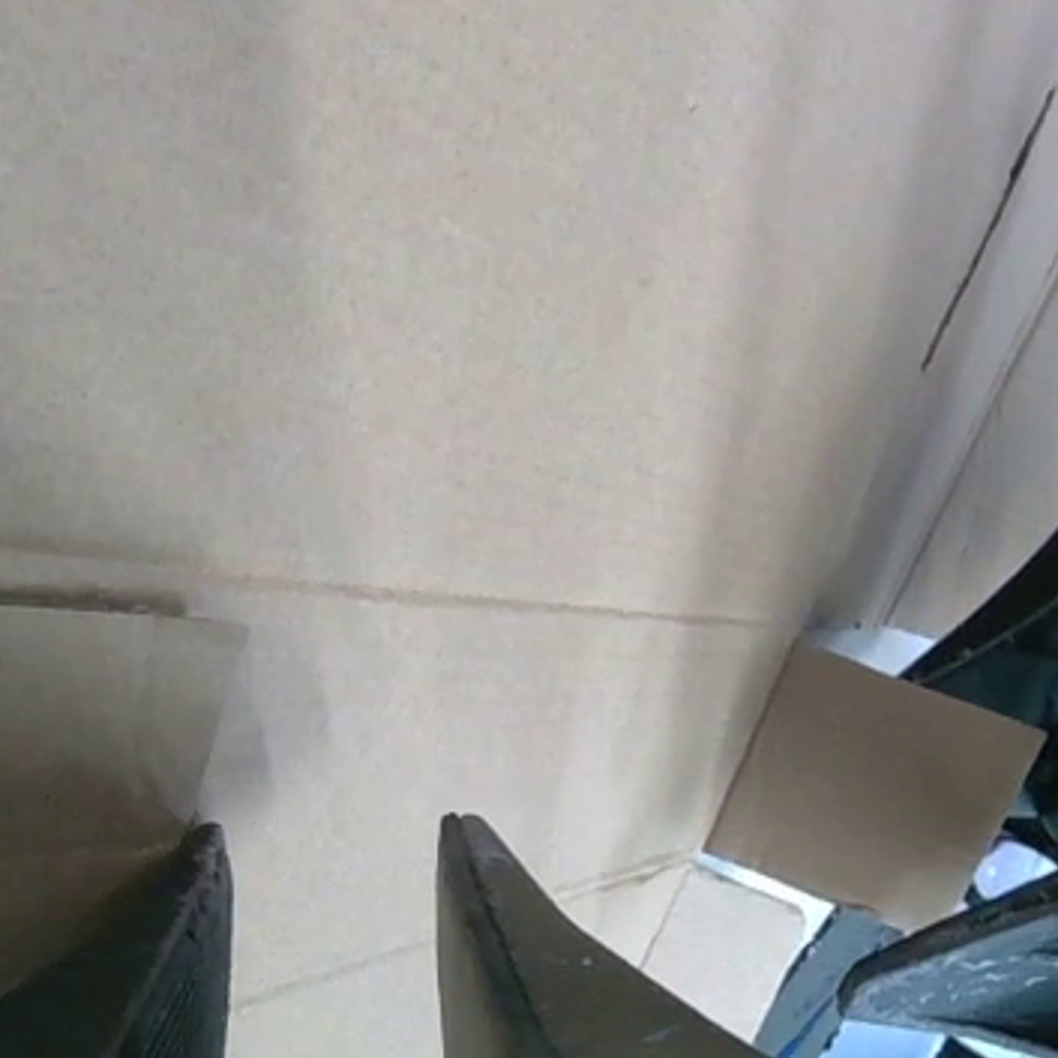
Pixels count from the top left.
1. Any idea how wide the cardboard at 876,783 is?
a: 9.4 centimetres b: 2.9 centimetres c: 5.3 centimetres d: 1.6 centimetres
c
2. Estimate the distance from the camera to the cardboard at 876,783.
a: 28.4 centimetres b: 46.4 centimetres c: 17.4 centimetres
a
